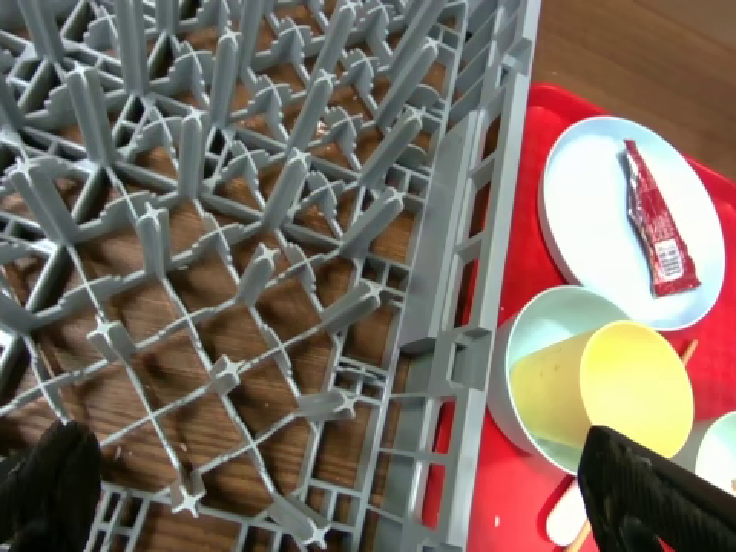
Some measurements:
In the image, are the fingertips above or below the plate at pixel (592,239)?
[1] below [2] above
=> 1
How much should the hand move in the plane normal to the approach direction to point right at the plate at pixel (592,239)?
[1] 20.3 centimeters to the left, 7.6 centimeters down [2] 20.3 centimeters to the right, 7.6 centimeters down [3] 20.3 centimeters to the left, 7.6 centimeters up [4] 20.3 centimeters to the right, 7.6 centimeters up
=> 2
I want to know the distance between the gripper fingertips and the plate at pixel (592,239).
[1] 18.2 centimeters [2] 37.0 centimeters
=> 2
